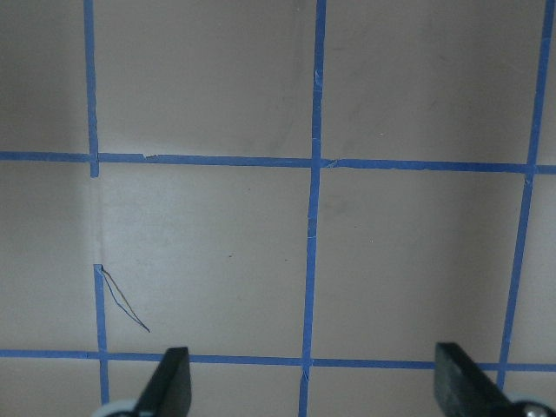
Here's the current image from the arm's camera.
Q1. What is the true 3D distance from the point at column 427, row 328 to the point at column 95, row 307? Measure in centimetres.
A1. ~39.7 cm

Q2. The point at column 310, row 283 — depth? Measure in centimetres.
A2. ~47.3 cm

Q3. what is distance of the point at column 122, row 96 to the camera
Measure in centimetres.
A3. ~43.7 cm

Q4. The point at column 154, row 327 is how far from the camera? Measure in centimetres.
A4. ~48.4 cm

